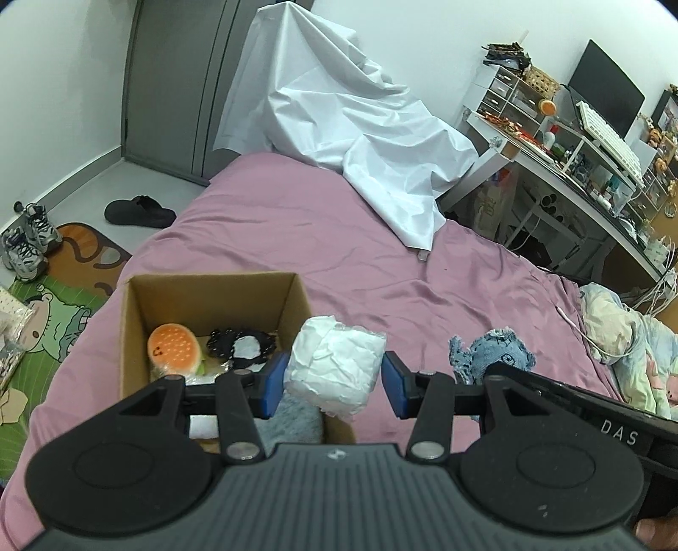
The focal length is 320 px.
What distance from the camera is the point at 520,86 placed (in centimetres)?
68.8

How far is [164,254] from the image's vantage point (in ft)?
1.172

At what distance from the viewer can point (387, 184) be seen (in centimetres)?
69.0

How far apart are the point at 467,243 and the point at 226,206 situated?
464mm

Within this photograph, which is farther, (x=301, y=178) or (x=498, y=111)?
(x=498, y=111)

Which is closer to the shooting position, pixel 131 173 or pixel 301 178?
pixel 301 178

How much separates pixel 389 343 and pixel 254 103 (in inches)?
25.30

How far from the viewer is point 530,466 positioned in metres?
0.047

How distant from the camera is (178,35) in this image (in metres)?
0.834

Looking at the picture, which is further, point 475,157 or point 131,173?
point 131,173

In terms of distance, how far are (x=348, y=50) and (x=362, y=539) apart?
0.938 m

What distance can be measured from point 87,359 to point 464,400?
32.3 centimetres

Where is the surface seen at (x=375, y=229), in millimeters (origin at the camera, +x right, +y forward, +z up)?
(69, 541, 93)

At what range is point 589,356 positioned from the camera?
1.677 feet

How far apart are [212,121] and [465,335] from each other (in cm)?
118.6

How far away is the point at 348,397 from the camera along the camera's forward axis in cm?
12.6

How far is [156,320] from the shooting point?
263 mm

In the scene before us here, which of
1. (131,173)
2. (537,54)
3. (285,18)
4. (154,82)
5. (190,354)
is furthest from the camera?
(131,173)

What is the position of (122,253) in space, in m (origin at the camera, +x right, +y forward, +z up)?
(-0.708, 0.875, 0.098)

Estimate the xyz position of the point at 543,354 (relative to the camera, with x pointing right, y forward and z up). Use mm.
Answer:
(369, 462, -126)

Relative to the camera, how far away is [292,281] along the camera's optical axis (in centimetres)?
28.5

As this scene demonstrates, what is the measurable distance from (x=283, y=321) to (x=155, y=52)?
52.82 inches

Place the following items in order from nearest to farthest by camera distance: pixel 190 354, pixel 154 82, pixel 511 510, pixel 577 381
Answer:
pixel 511 510 < pixel 190 354 < pixel 577 381 < pixel 154 82
